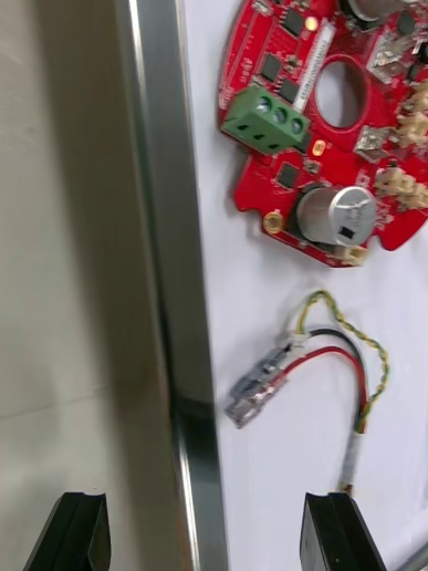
The camera's distance to the spot at (37, 354) comes out to 11 centimeters.
The spot at (315, 149) appears at a camera distance of 14 centimeters.
The spot at (223, 18) has a depth from the camera of 12 centimeters.
The camera sees the spot at (201, 114) at a depth of 12 centimeters.
Seen from the camera, the spot at (141, 407) lies at a depth of 13 centimeters.
The camera sees the spot at (127, 299) at a depth of 12 centimeters.
The spot at (164, 449) has a depth from the camera of 14 centimeters.
The real-world distance between the spot at (315, 149) and the spot at (164, 449) is approximately 11 centimeters.
